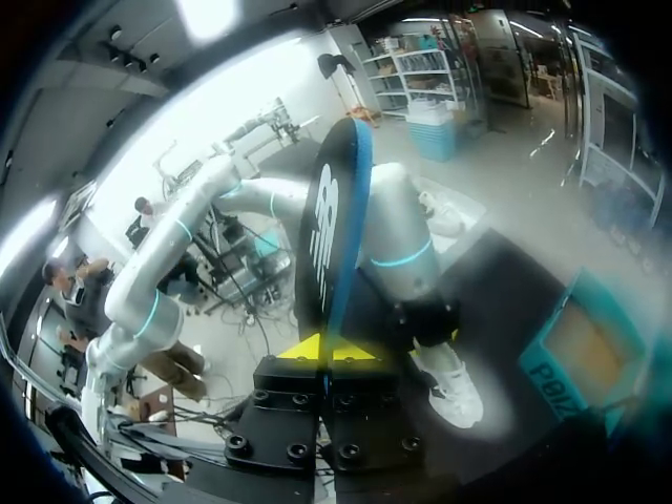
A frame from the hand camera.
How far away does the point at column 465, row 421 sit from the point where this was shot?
0.3 meters.

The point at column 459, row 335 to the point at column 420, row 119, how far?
2.5 meters.

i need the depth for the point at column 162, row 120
2.6 meters.

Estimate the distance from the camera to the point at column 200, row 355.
1.7 meters.

